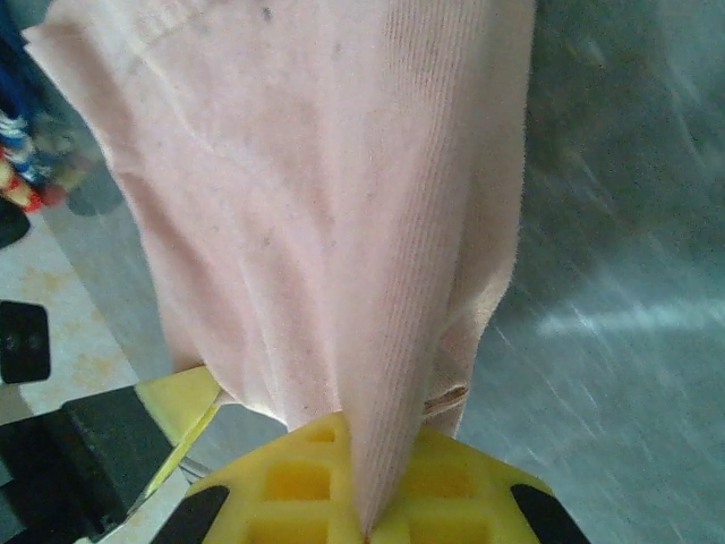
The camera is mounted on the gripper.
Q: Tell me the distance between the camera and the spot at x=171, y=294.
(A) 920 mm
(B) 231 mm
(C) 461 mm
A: (B) 231 mm
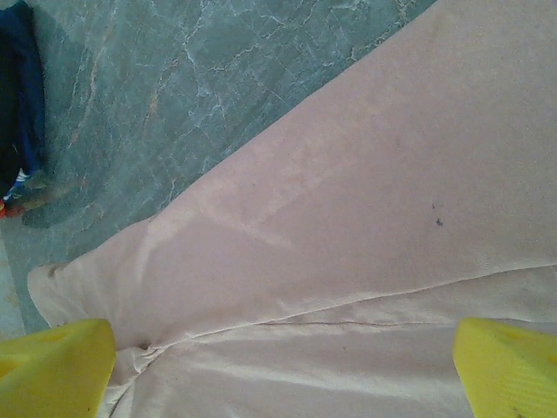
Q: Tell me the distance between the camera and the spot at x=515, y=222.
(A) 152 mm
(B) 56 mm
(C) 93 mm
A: (A) 152 mm
